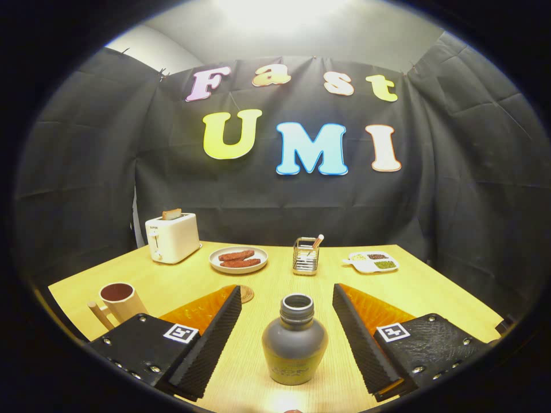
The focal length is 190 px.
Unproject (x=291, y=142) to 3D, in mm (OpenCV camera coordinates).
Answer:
(68, -335, 811)

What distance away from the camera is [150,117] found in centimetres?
95.5

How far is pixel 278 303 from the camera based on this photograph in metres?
0.354

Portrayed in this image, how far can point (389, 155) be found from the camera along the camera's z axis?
0.732 metres

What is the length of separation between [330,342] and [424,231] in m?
0.773

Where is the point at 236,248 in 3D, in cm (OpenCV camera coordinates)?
(-14.4, 17.3, 65.5)

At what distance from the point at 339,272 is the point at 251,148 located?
70.4 cm

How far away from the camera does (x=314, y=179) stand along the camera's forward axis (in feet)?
2.625

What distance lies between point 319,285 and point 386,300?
0.557 ft

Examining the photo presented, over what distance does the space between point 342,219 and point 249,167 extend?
49.6 centimetres

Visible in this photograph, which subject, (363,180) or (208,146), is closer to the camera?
(363,180)

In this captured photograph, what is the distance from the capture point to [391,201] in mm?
738

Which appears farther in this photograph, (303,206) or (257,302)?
(303,206)

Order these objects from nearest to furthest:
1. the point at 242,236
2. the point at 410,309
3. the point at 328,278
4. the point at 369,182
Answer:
the point at 410,309 → the point at 328,278 → the point at 369,182 → the point at 242,236

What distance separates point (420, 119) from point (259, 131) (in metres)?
0.859

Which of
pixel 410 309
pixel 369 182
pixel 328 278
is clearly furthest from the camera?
pixel 369 182

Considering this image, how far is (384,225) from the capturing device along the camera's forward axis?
29.59 inches

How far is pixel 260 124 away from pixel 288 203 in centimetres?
46.1

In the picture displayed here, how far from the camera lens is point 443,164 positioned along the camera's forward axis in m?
0.580

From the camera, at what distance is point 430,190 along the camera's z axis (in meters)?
0.660

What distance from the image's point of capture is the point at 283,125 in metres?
0.813

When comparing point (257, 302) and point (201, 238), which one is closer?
point (257, 302)

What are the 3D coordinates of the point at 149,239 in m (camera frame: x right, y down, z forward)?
(-0.449, 0.127, 0.549)
